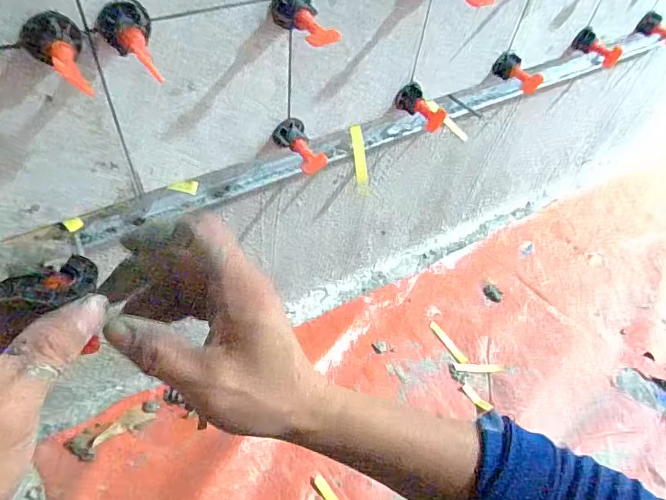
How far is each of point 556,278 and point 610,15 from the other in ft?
1.492

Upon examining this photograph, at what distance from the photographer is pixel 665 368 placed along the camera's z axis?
790 millimetres

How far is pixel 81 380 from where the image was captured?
647 millimetres

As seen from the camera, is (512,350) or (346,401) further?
(512,350)

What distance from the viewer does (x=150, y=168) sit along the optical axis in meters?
0.412

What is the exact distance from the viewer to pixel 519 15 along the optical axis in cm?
53.9

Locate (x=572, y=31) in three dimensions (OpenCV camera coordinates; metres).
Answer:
(0.317, -0.289, 0.627)

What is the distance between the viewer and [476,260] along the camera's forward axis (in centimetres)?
90.4

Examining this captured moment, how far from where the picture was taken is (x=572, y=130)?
0.918 meters

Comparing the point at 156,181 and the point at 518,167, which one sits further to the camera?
the point at 518,167

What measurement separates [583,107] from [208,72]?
0.749 meters

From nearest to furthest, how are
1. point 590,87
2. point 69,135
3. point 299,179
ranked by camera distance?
point 69,135, point 299,179, point 590,87

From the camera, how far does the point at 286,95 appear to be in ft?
1.423

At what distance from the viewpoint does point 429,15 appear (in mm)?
463

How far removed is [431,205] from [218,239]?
0.630m

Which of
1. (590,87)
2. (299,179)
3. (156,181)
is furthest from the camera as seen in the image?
(590,87)

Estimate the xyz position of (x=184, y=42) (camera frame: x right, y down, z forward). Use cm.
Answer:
(-10.9, -15.3, 34.7)

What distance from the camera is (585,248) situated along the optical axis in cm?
95.7

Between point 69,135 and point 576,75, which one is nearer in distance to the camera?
point 69,135

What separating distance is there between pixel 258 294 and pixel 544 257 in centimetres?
83.4

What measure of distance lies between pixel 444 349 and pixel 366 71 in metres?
0.482

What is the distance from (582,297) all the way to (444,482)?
0.737 meters

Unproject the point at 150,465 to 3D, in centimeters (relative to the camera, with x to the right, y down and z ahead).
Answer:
(-23.9, 28.2, 61.8)
